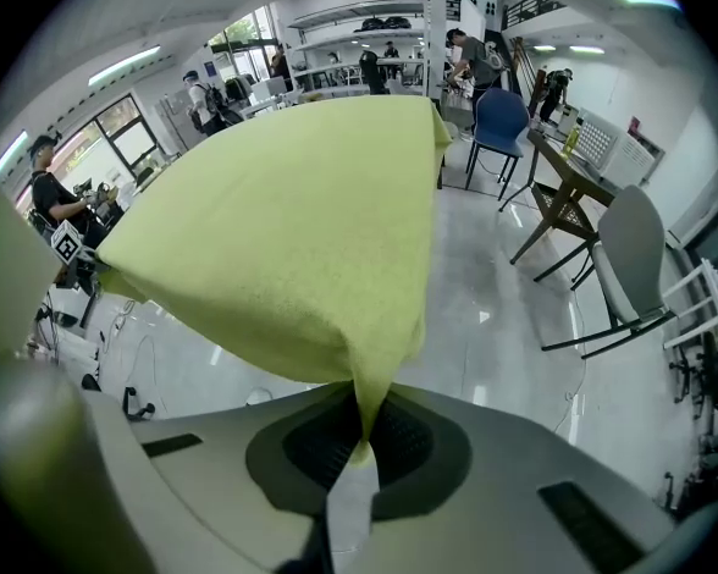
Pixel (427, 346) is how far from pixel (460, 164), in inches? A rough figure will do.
Approximately 101 inches.
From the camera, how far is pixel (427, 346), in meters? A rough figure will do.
That's 1.14 meters.
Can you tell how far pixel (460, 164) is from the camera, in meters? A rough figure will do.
Looks like 2.19 meters.
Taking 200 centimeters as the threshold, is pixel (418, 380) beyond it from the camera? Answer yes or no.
no
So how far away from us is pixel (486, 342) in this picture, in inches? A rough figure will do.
It's 43 inches away.
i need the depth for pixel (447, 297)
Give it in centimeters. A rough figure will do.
The depth is 129 centimeters.
